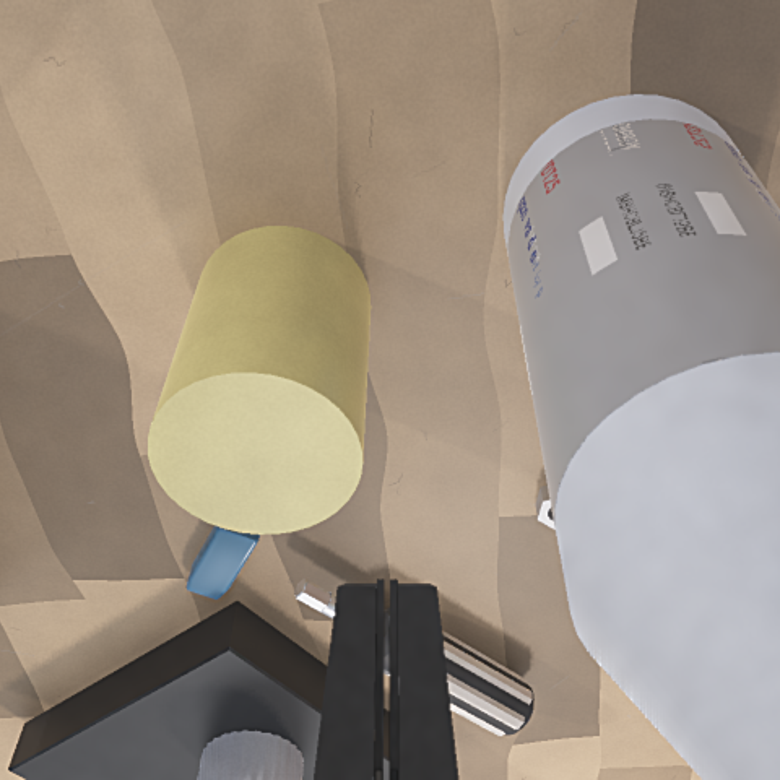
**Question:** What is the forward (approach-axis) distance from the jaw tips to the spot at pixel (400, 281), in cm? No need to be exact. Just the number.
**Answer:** 11

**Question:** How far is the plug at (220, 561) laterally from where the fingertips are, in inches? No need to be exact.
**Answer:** 2 left

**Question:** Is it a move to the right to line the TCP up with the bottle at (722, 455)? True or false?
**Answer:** true

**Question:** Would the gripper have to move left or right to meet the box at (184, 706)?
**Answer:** left

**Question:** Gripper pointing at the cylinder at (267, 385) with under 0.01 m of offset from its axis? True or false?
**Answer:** false

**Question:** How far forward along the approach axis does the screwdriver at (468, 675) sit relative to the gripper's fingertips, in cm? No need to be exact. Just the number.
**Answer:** 9

